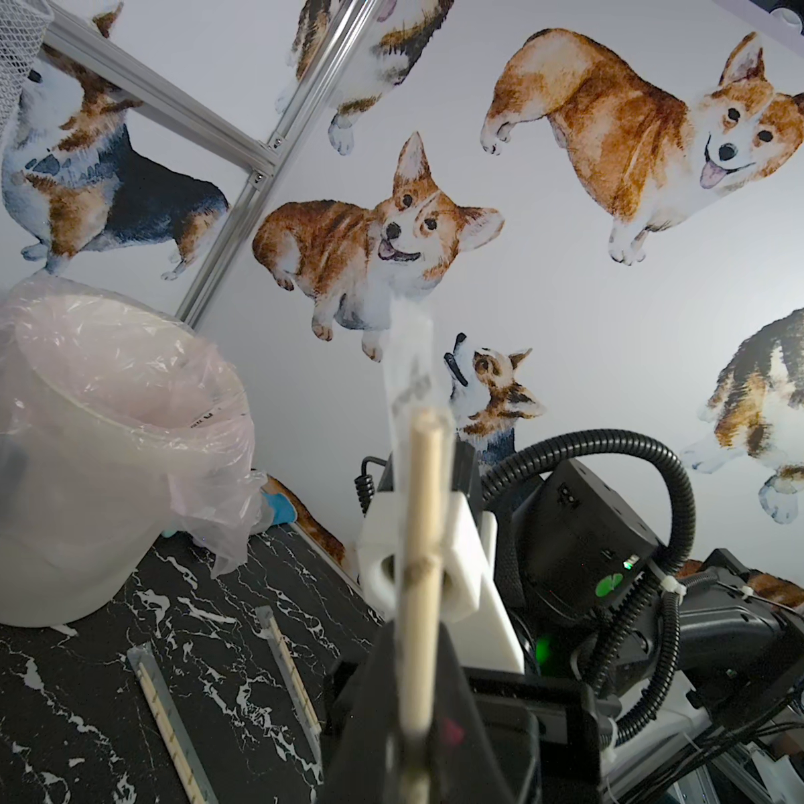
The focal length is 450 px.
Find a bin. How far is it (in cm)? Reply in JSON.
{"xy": [63, 488], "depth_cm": 31.7}
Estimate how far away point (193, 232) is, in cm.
74.1
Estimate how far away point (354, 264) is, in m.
0.76
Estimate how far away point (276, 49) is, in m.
0.64
